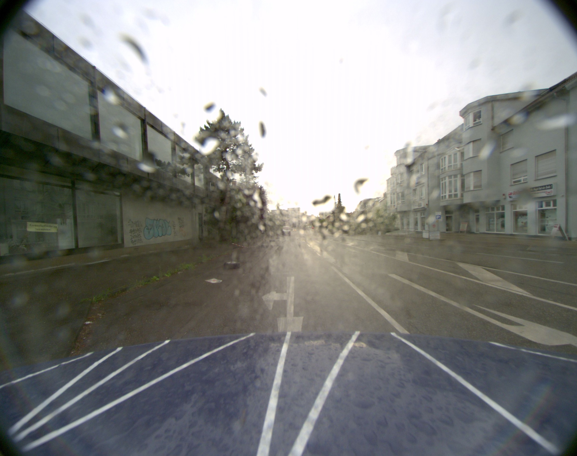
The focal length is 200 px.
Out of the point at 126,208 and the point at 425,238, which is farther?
the point at 425,238

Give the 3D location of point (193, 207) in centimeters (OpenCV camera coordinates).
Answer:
(-812, -195, 1715)

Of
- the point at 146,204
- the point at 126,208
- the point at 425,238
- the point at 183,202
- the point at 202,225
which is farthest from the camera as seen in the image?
the point at 425,238

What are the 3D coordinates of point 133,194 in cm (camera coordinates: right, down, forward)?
(-828, -191, 1074)

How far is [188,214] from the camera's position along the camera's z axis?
16.5 m

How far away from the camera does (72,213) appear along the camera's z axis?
7.70 m

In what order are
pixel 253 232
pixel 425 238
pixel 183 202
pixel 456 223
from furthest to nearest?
pixel 253 232
pixel 456 223
pixel 425 238
pixel 183 202

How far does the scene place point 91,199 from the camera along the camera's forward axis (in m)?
10.2

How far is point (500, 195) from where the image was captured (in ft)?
57.5

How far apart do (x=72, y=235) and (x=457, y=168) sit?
29046 millimetres

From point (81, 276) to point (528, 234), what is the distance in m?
26.2

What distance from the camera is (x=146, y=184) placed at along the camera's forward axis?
10083 mm

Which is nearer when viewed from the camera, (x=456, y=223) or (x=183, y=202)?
(x=183, y=202)

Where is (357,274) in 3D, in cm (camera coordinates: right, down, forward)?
(237, 153, 706)

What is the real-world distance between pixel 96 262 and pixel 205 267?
4.55m

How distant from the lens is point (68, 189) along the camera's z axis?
7674 mm

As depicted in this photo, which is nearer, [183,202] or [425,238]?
[183,202]

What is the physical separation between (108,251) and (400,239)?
24.1m

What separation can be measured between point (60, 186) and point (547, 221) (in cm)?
2753

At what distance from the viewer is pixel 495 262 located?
8.02 m

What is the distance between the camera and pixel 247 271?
7880 millimetres

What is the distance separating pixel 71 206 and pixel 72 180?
3.24 feet

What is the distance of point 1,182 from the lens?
19.0 ft
